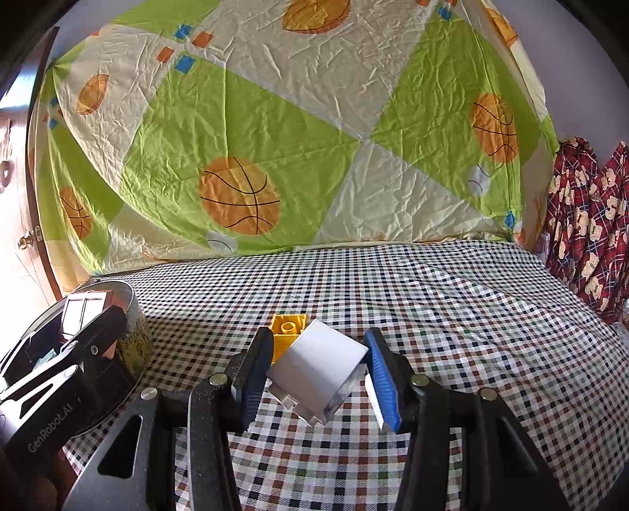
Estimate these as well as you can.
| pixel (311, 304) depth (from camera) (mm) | 317 |
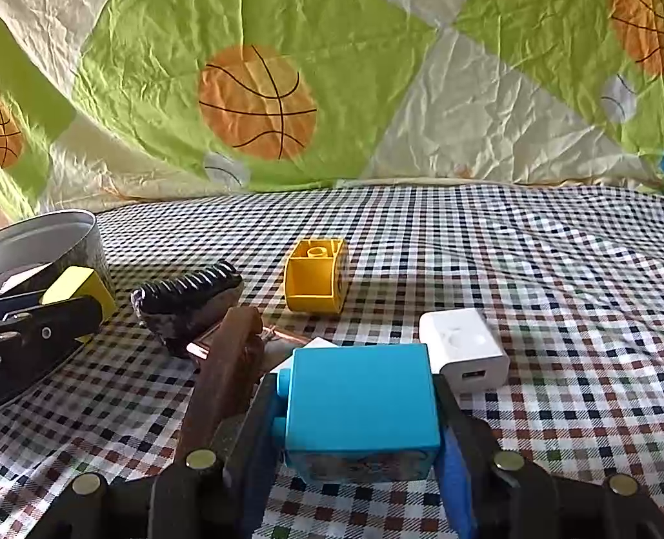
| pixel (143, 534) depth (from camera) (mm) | 63 |
